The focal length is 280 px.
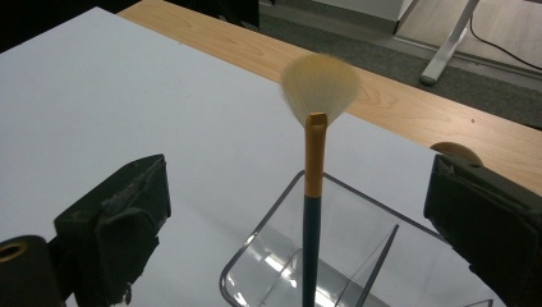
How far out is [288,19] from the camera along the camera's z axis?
1605 millimetres

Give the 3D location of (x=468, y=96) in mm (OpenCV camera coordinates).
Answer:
(858, -249, 1188)

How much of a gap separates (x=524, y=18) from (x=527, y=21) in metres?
0.028

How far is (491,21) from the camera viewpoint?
151.7 cm

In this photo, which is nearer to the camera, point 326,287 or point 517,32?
point 326,287

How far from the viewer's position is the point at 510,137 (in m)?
0.273

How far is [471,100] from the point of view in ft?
3.854

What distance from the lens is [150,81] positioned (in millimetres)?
321

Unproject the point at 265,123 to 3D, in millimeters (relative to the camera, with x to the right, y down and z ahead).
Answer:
(-5, -30, 275)

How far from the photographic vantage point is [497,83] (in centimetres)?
122.7

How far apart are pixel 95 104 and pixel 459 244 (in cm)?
34.2

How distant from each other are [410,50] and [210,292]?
1547 mm

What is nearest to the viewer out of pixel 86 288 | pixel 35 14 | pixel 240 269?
pixel 86 288

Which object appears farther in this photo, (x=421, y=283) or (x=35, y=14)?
(x=35, y=14)

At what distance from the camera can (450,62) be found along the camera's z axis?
132.7 cm

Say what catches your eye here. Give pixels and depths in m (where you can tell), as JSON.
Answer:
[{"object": "fan brush", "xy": [312, 192], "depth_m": 0.113}, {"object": "clear plastic holder", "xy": [357, 255]}]

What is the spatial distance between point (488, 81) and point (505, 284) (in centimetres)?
154.0

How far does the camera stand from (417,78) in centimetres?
126.9
